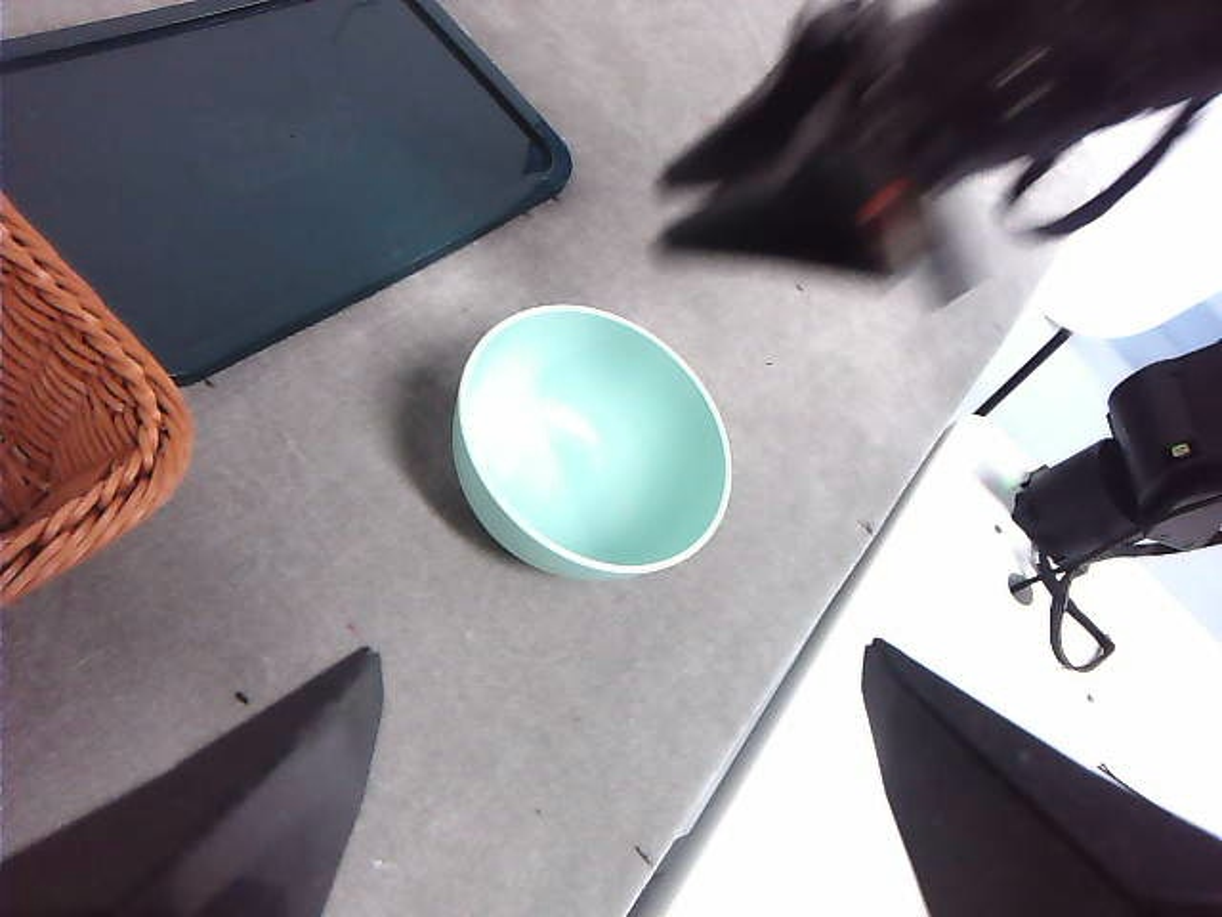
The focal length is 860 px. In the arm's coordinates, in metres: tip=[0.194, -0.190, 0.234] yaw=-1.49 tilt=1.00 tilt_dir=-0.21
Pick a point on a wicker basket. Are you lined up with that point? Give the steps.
Wicker basket: pixel (96, 421)
Where the gripper would land, going straight down: (368, 881)
Error right in the picture ≈ -0.110 m
Error up in the picture ≈ 0.114 m
Picture right, in the arm's axes = (cos(yaw), sin(yaw)) = (cos(-1.49), sin(-1.49)) = (0.081, -0.997)
Picture up, in the arm's axes = (-sin(yaw), cos(yaw)) = (0.997, 0.081)
Move = error right × picture right + error up × picture up = -0.110 × (0.081, -0.997) + 0.114 × (0.997, 0.081) = (0.105, 0.119) m
Target = tip + move = (0.194, -0.190) + (0.105, 0.119) = (0.299, -0.071) m
Length of the move = √(0.105² + 0.119²) = 0.159 m
Lined up (within 0.02 m)? 0.159 ≥ 0.02, so no
